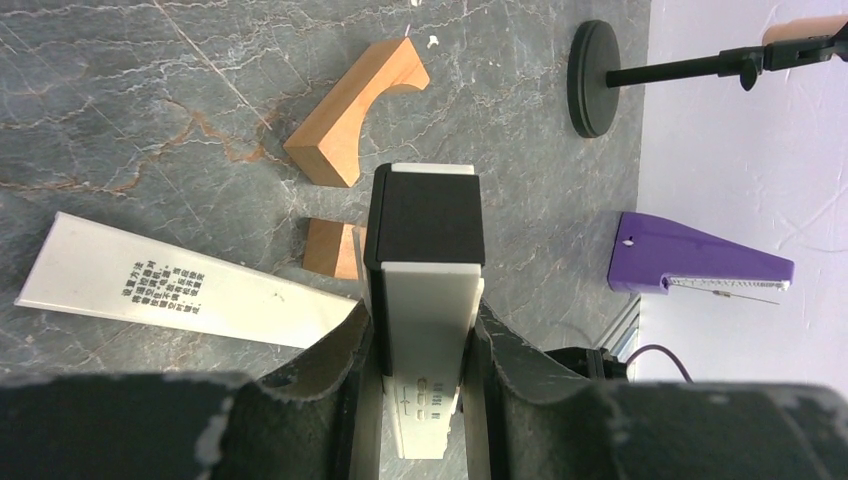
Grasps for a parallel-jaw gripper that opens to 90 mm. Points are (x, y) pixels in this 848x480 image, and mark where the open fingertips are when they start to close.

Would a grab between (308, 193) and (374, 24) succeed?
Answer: Yes

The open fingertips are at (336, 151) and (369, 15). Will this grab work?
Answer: No

